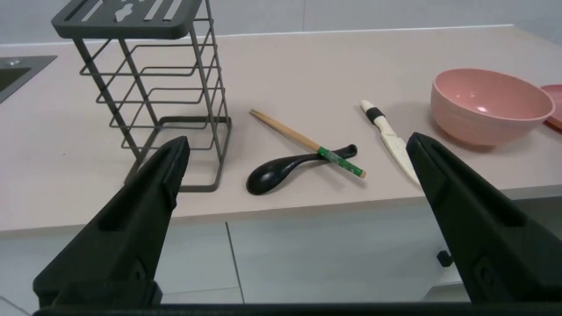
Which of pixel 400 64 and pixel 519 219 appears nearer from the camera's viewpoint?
pixel 519 219

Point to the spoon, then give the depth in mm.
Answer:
(291, 167), 362 mm

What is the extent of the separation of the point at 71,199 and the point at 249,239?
231 mm

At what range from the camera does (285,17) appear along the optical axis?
2.507 feet

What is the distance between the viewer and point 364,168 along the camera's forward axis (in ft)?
1.277

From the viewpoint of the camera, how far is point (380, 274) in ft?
1.706

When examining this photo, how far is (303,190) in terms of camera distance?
14.23 inches

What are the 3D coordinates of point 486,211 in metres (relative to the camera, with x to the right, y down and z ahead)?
(0.061, 0.015, 0.084)

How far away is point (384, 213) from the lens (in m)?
0.383

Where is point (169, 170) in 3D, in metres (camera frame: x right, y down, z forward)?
(-0.039, 0.004, 0.104)

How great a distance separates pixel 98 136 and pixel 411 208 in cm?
47.9

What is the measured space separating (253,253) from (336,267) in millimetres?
155

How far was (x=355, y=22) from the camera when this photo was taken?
789 mm

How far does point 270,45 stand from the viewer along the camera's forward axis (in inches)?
28.85

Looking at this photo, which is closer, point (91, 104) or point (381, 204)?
point (381, 204)

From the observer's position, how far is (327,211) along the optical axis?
348mm

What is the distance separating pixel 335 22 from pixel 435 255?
2.068ft

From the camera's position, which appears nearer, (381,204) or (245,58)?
(381,204)
